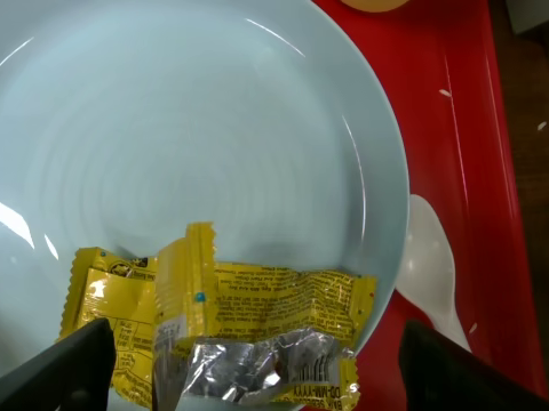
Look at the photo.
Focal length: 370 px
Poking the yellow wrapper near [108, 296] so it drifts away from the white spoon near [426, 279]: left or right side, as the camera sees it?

Right.

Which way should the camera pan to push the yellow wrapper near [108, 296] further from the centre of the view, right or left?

Right.

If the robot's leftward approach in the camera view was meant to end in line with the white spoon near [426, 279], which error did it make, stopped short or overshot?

Overshot.

